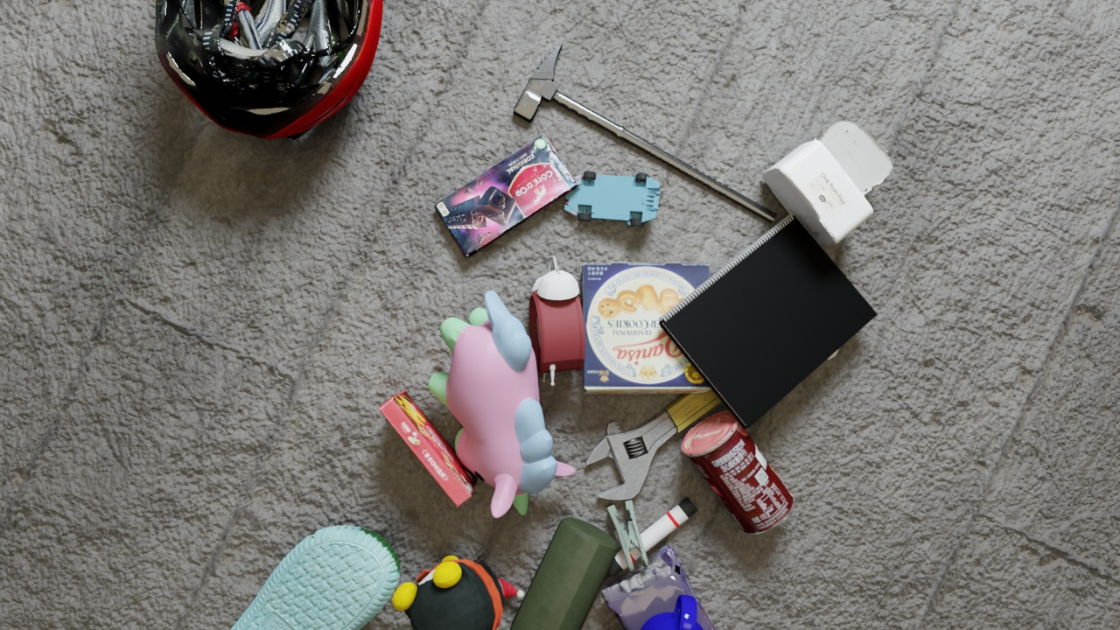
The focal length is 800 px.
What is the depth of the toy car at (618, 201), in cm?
91.7
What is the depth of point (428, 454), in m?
0.86
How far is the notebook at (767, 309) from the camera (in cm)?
88.2
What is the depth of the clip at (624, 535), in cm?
90.1
